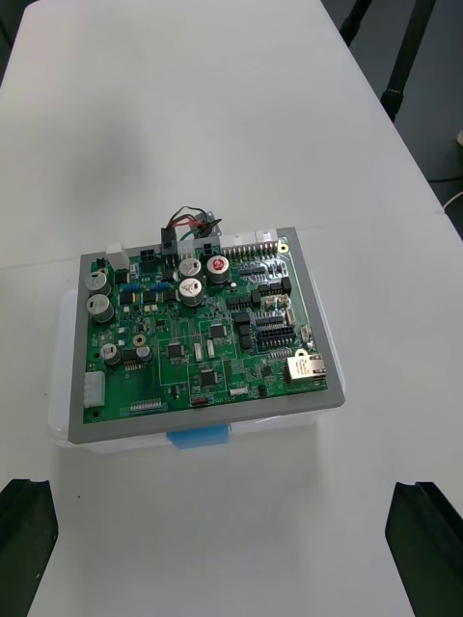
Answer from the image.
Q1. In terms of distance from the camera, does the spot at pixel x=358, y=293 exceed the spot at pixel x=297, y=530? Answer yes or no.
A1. Yes

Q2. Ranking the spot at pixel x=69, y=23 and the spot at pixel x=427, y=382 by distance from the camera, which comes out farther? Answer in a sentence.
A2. The more distant is the spot at pixel x=69, y=23.

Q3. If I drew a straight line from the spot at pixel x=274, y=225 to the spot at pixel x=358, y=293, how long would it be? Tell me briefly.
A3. Around 151 millimetres, point to point.

